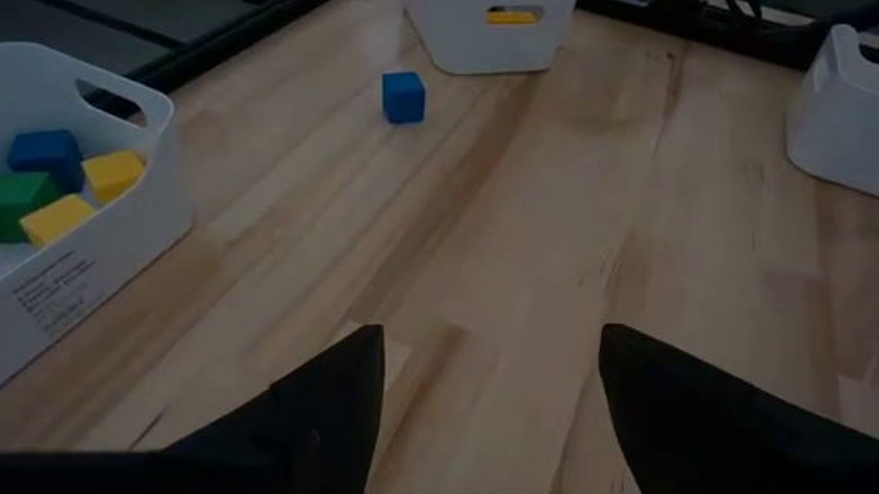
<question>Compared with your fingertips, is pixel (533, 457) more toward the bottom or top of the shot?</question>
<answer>Bottom.</answer>
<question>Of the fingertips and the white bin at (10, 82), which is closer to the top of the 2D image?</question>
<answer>The white bin at (10, 82).</answer>
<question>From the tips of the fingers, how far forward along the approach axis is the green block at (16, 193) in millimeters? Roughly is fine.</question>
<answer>180 mm.</answer>
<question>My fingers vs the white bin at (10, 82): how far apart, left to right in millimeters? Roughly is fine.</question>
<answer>Left: 274 mm.</answer>
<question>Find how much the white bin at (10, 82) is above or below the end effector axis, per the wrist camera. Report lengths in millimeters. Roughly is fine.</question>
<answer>Up: 53 mm.</answer>
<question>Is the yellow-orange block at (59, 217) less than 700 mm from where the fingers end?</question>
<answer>Yes.</answer>
